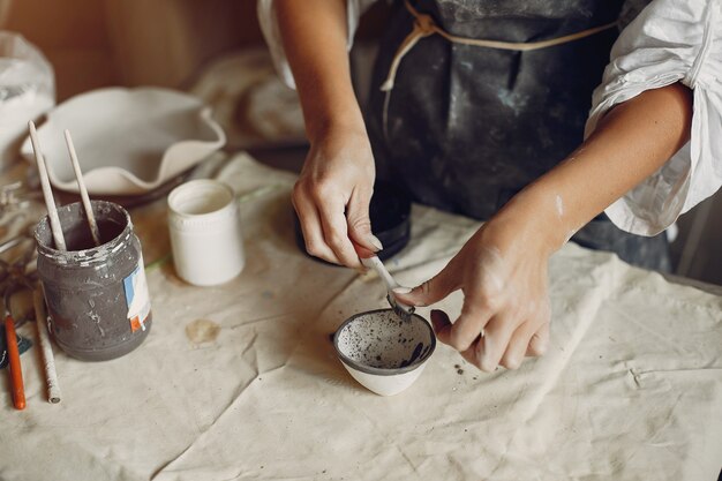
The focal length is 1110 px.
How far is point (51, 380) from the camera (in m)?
1.022
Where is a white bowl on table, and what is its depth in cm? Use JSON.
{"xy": [384, 350], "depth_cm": 104.5}
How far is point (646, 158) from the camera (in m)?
1.015
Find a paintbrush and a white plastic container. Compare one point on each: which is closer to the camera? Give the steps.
Paintbrush: at (47, 190), depth ~ 99.0 cm
White plastic container: at (205, 232), depth ~ 111.7 cm
Depths: 99.0 < 111.7
Answer: paintbrush
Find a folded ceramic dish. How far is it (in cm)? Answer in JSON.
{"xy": [127, 138], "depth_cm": 139.1}
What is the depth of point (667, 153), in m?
1.028
